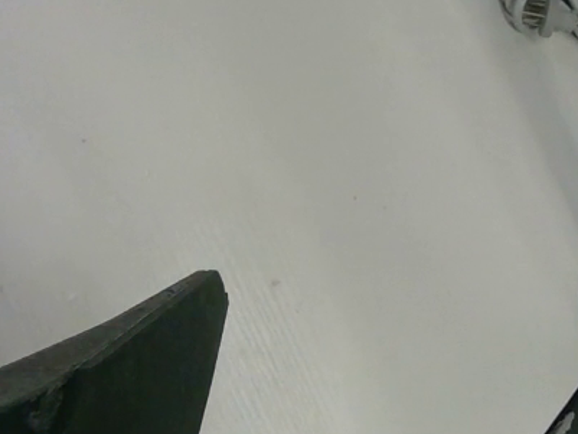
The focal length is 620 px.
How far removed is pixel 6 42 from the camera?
0.770ft

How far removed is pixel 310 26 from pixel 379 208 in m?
0.104

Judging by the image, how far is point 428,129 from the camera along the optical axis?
37.4cm

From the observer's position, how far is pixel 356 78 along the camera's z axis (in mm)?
345

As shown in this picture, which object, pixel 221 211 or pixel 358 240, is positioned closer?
pixel 221 211

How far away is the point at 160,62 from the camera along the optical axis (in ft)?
0.886

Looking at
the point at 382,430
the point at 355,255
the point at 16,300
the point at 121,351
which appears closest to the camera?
the point at 121,351

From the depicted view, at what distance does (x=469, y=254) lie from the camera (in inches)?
14.16

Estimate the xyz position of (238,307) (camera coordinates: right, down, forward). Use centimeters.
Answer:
(-1.9, 3.6, 25.5)

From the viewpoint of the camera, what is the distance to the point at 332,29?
34.5 centimetres

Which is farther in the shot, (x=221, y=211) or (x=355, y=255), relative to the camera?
(x=355, y=255)

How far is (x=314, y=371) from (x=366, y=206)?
0.091m

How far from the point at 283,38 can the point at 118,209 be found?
132mm

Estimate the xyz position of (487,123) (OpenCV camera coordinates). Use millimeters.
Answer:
(139, -66, 419)

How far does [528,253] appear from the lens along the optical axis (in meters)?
0.400

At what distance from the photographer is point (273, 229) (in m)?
0.278

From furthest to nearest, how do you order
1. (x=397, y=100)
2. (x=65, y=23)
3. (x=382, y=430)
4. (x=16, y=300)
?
(x=397, y=100)
(x=382, y=430)
(x=65, y=23)
(x=16, y=300)

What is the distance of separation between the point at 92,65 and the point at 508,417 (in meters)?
0.271

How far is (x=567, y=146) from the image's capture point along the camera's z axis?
486mm

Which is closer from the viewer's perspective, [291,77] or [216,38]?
[216,38]

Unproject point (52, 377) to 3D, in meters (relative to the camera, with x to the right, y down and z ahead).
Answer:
(-0.032, 0.022, 0.093)

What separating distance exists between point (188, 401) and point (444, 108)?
306 mm

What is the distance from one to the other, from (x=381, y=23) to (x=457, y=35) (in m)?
0.084
